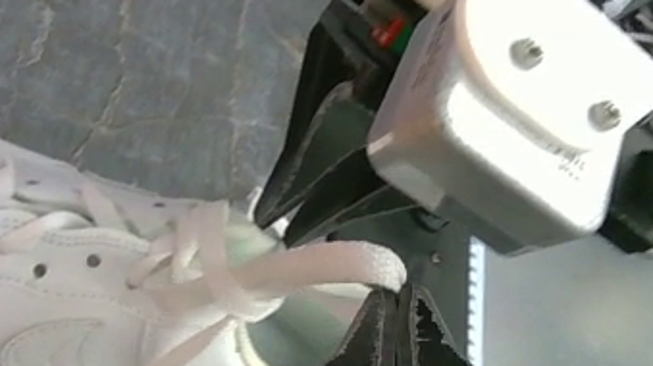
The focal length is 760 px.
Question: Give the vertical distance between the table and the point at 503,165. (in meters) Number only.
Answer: 0.240

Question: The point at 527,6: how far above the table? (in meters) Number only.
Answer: 0.250

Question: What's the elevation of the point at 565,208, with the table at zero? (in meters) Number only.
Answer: 0.243

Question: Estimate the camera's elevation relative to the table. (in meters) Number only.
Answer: 0.305

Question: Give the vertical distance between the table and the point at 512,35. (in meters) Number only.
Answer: 0.248

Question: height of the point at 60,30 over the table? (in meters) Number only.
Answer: 0.000

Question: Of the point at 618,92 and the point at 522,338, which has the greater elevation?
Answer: point at 618,92

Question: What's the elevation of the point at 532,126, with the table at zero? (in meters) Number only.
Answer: 0.245

